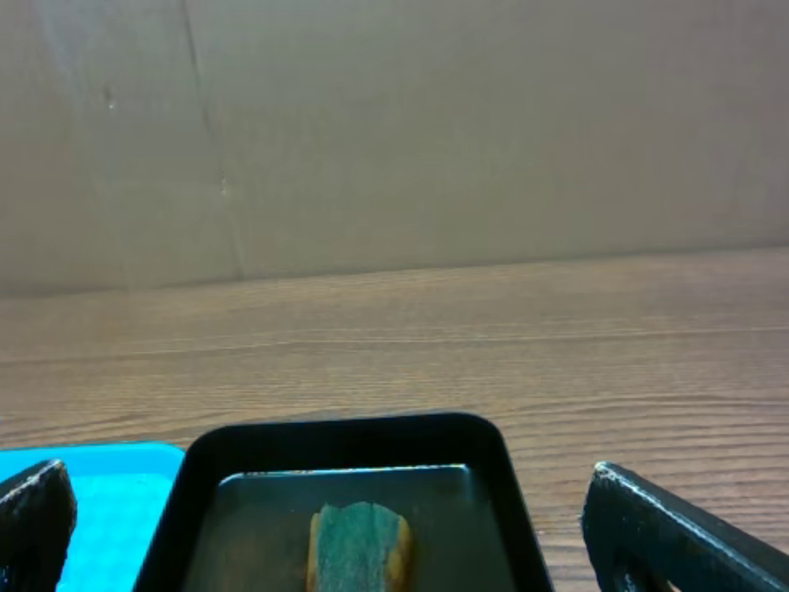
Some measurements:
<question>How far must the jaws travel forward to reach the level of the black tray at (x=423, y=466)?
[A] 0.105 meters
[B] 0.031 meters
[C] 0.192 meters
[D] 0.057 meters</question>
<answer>[C]</answer>
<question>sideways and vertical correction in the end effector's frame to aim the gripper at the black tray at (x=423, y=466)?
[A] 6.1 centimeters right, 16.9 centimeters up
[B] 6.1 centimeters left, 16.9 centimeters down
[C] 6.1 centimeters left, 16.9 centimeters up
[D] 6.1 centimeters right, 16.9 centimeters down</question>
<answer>[D]</answer>
